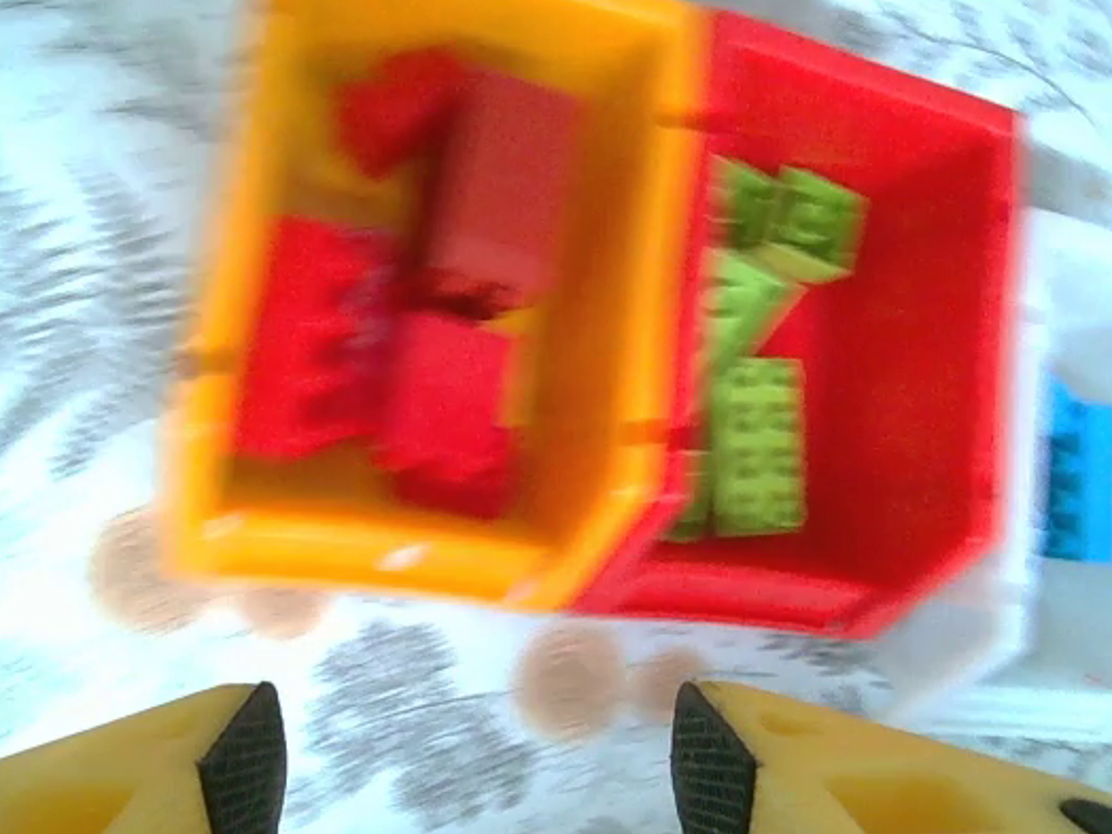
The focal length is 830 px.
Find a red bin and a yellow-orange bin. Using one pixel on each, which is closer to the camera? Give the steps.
Red bin: pixel (796, 597), depth ≈ 27.3 cm
Yellow-orange bin: pixel (393, 546), depth ≈ 23.5 cm
Depths: 23.5 < 27.3
Closer: yellow-orange bin
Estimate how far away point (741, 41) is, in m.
0.234
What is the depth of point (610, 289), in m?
0.236
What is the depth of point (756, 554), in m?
0.280
